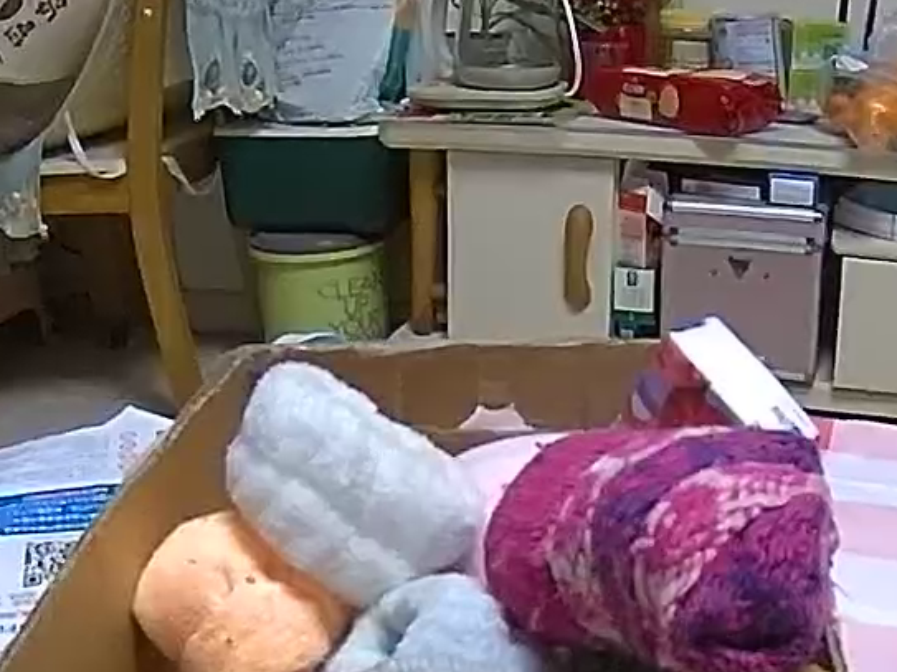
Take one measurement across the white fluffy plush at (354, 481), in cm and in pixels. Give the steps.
True span ≈ 4.9 cm
Edges: (296, 565), (395, 423)
Apparent span = √((395 - 296)² + (565 - 423)²) = 173 px
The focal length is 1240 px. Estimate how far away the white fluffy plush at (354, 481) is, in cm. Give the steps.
Depth = focal length · true span / apparent span = 1240 · 4.9 / 173 = 35.1 cm
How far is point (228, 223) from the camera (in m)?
1.810
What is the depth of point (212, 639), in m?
0.342
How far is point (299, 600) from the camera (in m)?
0.346
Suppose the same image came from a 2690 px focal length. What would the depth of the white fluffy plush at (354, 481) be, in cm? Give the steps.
Depth = focal length · true span / apparent span = 2690 · 4.9 / 173 = 76.2 cm
